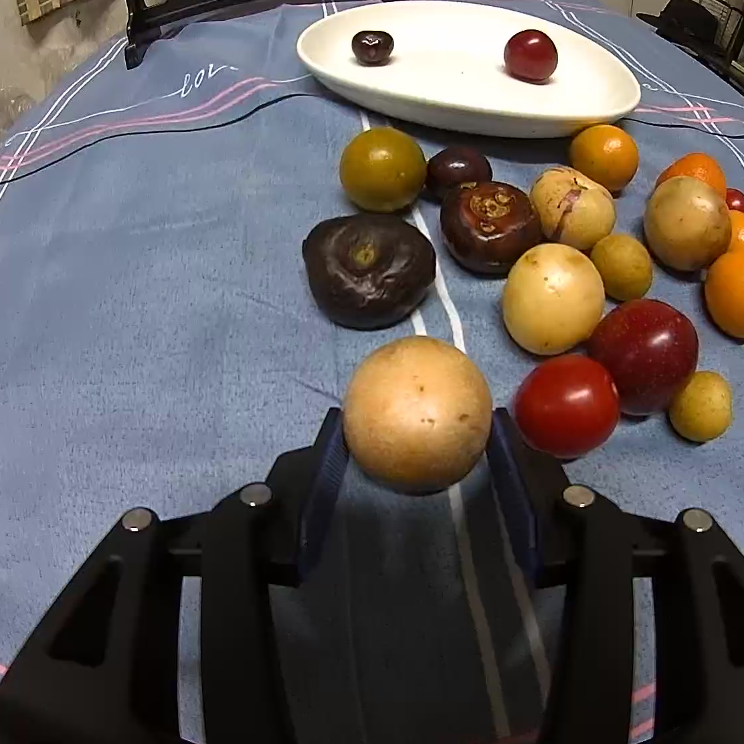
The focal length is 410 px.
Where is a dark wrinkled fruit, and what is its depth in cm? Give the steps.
Location: (368, 267)
Opposite edges: (308, 283), (435, 257)
Size in pixels = sqrt((435 - 308)^2 + (283 - 257)^2) = 130 px
True size ≈ 4.5 cm
Distance = focal length * true size / size in pixels = 410 * 4.5 / 130 = 14.2 cm
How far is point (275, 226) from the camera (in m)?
0.17
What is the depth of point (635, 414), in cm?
12.4
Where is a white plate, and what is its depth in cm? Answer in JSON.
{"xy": [443, 77], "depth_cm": 26.4}
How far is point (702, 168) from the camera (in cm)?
17.0
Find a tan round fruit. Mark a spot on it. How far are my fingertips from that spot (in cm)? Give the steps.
Where the fingertips would meet: pixel (414, 419), depth ≈ 13.1 cm
Tan round fruit: pixel (417, 409), depth ≈ 9.9 cm
Ahead = object depth - fingertip depth = 9.9 - 13.1 = -3.2 cm
Right of the fingertips ≈ 0.1 cm
Down from the fingertips ≈ -1.1 cm
Distance = sqrt(ahead^2 + right^2 + down^2) = sqrt((-3.2)^2 + 0.1^2 + (-1.1)^2) = 3.4 cm
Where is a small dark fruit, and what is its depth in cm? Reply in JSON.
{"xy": [373, 46], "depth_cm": 25.7}
